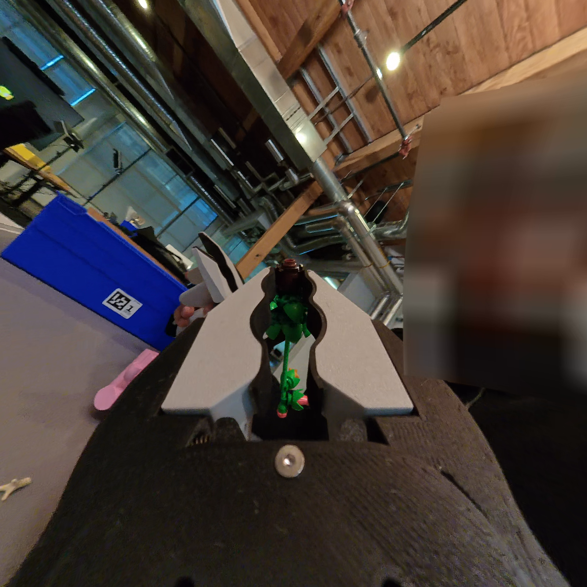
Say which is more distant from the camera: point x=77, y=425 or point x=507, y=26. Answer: Point x=507, y=26.
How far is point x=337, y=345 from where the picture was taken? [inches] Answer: 3.3 inches.
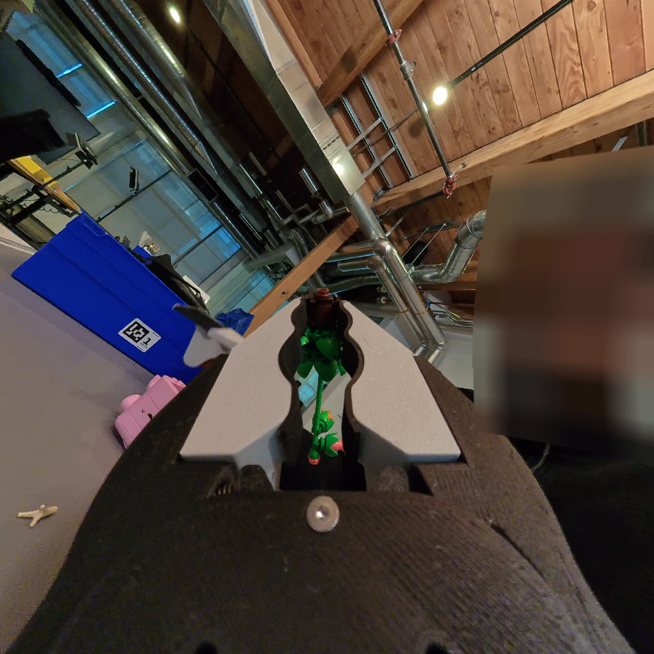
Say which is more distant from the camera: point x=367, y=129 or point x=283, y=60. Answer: Point x=367, y=129.
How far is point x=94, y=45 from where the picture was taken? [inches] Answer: 195.0 inches.
